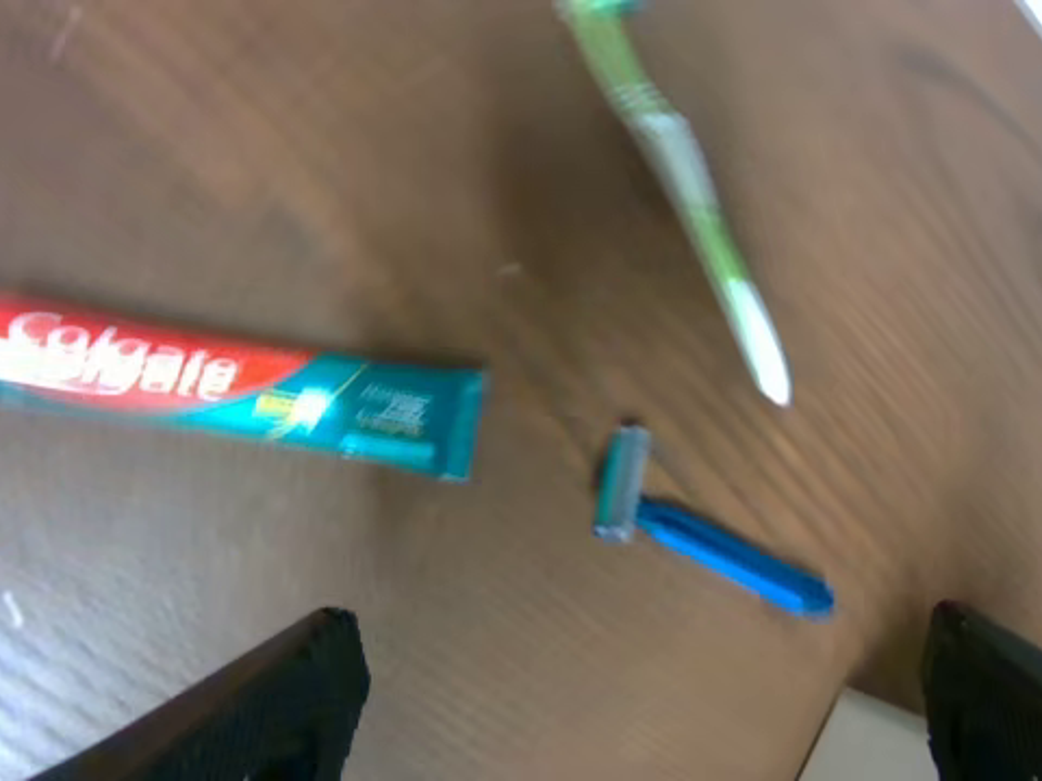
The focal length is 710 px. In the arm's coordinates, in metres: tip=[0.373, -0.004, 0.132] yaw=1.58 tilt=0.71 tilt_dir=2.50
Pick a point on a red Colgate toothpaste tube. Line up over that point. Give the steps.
Red Colgate toothpaste tube: at (24, 354)
Spot straight below the gripper: (413, 534)
Offset right in the image ≈ -0.097 m
Offset up in the image ≈ 0.048 m
Image right, in the arm's axes = (cos(yaw), sin(yaw)) = (cos(1.58), sin(1.58)) = (-0.009, 1.000)
Image up, in the arm's axes = (-sin(yaw), cos(yaw)) = (-1.000, -0.009)
Move = offset right × image right + offset up × image up = -0.097 × (-0.009, 1.000) + 0.048 × (-1.000, -0.009) = (-0.047, -0.097) m
Goal = tip + move = (0.373, -0.004) + (-0.047, -0.097) = (0.326, -0.101) m
Distance to move = √((-0.047)² + (-0.097)²) = 0.108 m
Lined up already (within 0.02 m)? 0.108 ≥ 0.02, so no
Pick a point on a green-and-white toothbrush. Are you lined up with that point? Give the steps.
Green-and-white toothbrush: at (656, 122)
Spot straight below the gripper: (413, 534)
Offset right in the image ≈ 0.082 m
Offset up in the image ≈ 0.150 m
Image right, in the arm's axes = (cos(yaw), sin(yaw)) = (cos(1.58), sin(1.58)) = (-0.009, 1.000)
Image up, in the arm's axes = (-sin(yaw), cos(yaw)) = (-1.000, -0.009)
Move = offset right × image right + offset up × image up = 0.082 × (-0.009, 1.000) + 0.150 × (-1.000, -0.009) = (-0.151, 0.081) m
Goal = tip + move = (0.373, -0.004) + (-0.151, 0.081) = (0.222, 0.077) m
Distance to move = √((-0.151)² + 0.081²) = 0.171 m
Lined up (within 0.02 m)? 0.171 ≥ 0.02, so no
